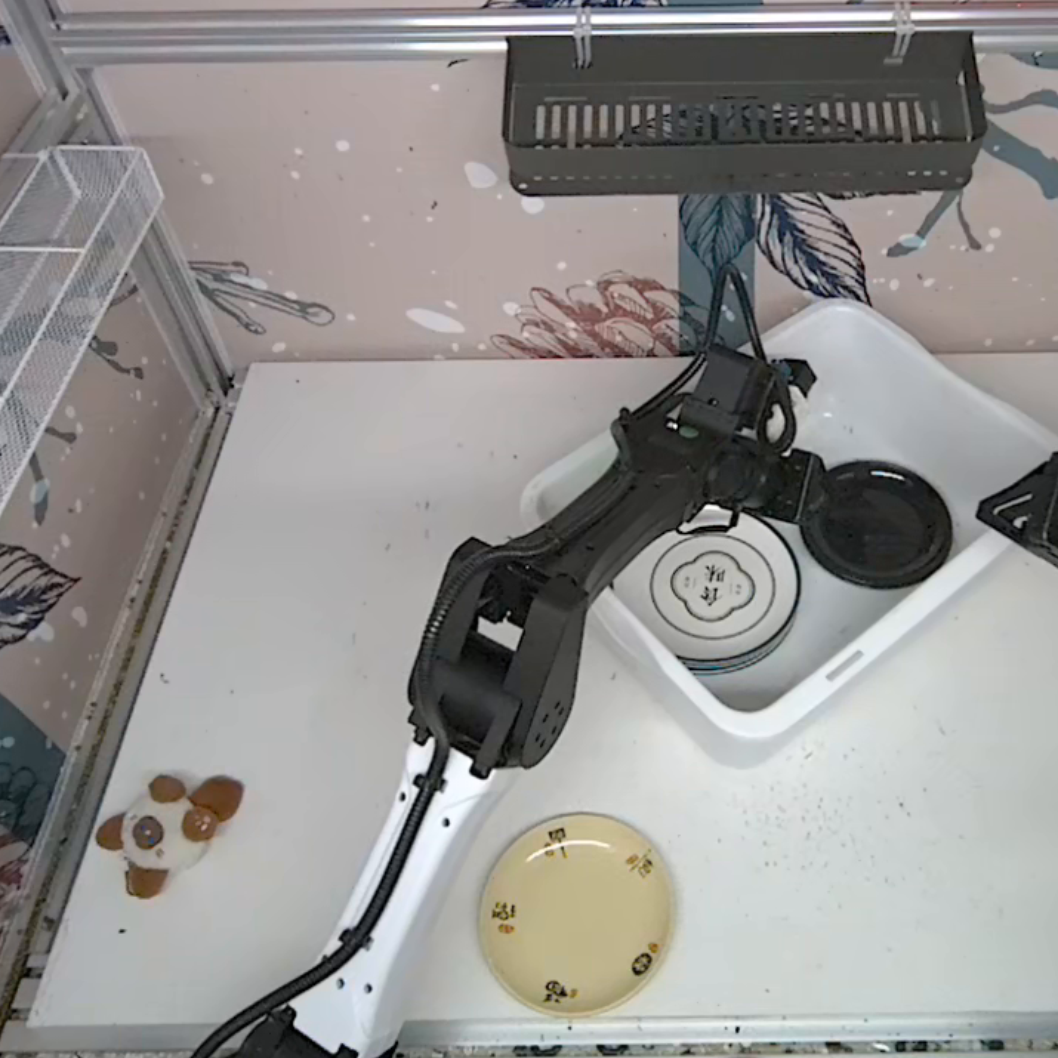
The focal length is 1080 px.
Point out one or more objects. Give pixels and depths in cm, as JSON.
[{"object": "horizontal aluminium rail", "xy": [727, 31], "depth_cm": 92.3}, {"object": "yellow plate", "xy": [577, 913], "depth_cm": 85.1}, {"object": "aluminium frame post", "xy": [86, 130], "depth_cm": 98.3}, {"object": "black hanging wire basket", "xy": [588, 116], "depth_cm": 95.6}, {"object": "brown mushroom figurine", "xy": [160, 827], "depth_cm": 86.3}, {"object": "black corrugated cable hose", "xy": [336, 947], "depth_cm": 66.5}]
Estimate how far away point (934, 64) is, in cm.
94.8
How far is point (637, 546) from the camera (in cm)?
76.8
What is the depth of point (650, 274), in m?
1.194
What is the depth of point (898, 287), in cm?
121.1
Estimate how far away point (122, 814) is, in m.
0.883
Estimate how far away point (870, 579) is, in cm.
103.5
